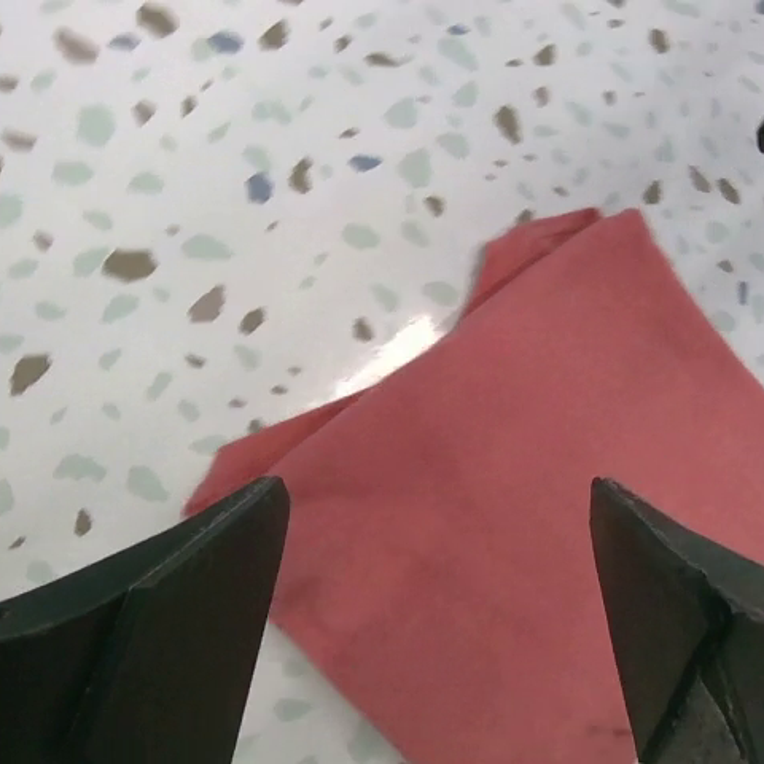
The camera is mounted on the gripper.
### In this image, is the fabric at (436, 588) less than 10in from the tips of the fingers? Answer yes or no.
Yes.

